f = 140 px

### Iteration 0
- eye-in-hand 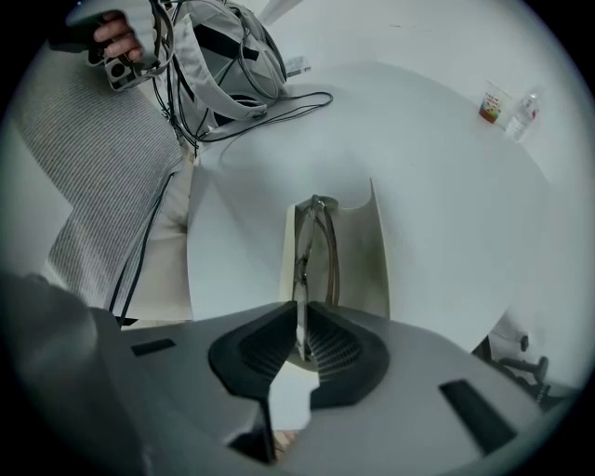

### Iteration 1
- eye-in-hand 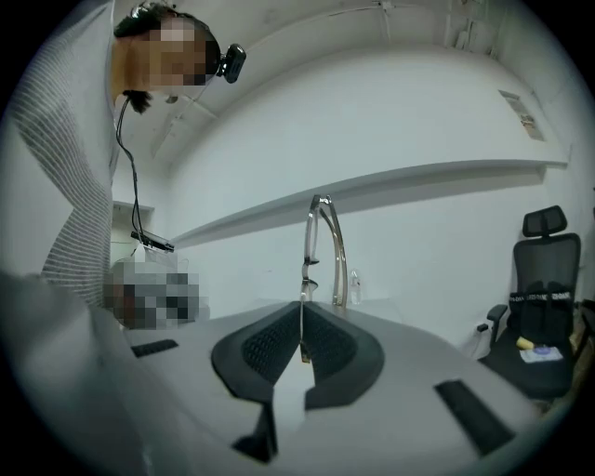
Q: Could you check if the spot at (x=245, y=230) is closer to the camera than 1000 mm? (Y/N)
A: N
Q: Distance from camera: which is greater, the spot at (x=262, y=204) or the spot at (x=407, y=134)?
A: the spot at (x=262, y=204)
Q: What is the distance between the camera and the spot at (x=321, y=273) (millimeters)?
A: 1012 mm
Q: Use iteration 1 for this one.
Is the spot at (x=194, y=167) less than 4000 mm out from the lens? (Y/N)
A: Y
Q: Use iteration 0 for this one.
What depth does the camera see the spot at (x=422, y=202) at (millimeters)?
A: 139 mm
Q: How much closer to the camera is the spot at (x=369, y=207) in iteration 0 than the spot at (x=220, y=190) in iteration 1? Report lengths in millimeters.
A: 1245 mm
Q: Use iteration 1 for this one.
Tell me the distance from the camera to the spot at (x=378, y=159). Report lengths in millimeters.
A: 708 mm
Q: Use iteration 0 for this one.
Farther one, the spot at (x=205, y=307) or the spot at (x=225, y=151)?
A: the spot at (x=225, y=151)
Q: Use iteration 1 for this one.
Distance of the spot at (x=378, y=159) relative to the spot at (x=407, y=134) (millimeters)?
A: 269 mm
